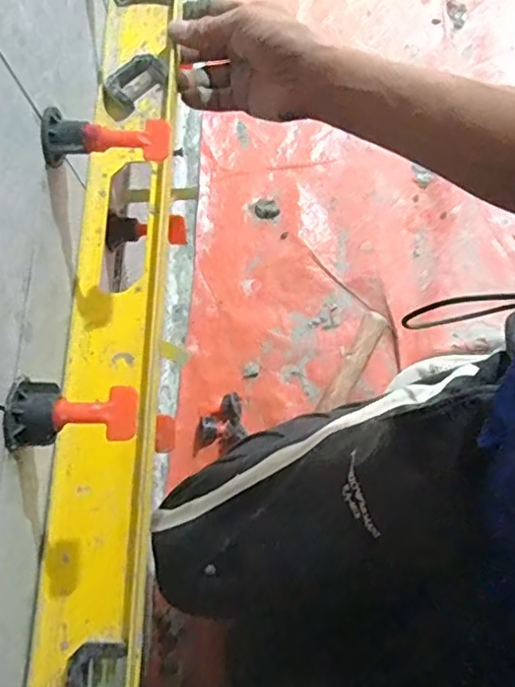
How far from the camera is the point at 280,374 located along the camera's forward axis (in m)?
0.828

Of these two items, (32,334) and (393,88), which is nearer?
(32,334)

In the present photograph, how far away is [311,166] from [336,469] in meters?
0.526

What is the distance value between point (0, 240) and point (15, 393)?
7.2cm

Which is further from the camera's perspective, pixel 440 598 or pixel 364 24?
pixel 364 24

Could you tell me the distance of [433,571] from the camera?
495 millimetres

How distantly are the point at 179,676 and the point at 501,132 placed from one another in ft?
2.189

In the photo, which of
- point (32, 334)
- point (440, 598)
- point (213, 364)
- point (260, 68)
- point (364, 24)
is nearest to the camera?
point (32, 334)

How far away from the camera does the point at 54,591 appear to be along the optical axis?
33.0cm

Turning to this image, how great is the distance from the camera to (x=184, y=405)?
0.814 m

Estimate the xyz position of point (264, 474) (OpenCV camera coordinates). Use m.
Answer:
(0.007, 0.117, 0.556)

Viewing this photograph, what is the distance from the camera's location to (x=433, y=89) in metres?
0.369

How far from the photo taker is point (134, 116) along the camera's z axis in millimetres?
403

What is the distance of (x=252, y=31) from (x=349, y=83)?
0.243ft

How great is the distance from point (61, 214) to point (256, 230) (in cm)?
54.7

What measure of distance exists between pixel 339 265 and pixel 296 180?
15.4 centimetres

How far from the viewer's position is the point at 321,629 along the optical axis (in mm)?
552

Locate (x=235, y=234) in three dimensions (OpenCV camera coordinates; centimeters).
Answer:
(-3.2, -16.4, 86.7)

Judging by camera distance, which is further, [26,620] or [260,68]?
[260,68]

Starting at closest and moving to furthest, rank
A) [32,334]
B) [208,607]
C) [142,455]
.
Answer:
[32,334], [142,455], [208,607]

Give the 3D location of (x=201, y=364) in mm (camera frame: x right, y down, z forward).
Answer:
(-77, 26, 821)

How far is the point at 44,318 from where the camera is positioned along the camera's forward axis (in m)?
0.324

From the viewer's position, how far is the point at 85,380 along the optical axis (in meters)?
0.356
